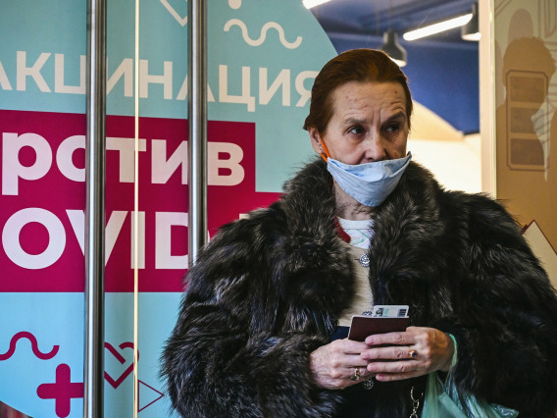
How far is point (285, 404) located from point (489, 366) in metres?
0.50

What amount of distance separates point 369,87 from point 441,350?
73 cm

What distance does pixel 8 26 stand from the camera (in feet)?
11.1

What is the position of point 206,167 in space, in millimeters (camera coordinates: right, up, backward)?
(-296, 171, -3526)

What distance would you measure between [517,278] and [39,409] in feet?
6.52

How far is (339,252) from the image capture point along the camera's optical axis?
7.13 ft

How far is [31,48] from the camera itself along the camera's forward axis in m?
3.39

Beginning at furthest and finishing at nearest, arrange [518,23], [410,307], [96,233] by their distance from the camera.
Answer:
[518,23] > [96,233] > [410,307]

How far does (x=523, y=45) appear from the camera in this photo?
4.07m

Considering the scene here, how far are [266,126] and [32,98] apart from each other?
0.96 metres

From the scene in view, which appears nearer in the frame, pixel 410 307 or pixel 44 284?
pixel 410 307

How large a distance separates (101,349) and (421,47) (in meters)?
1.94

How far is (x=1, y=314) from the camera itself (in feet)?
10.8

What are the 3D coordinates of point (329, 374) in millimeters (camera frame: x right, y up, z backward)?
(118, -385, -2000)

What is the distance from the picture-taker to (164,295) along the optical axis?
11.5ft

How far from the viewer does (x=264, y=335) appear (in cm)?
215

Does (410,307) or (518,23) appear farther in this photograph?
(518,23)

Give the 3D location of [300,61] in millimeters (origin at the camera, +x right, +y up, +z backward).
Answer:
(96, 641, -3735)

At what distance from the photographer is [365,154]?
2.26 m

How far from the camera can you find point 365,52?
92.1 inches

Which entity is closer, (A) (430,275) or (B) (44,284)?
(A) (430,275)

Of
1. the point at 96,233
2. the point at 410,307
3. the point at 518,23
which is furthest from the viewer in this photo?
the point at 518,23

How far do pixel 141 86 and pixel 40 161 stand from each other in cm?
51
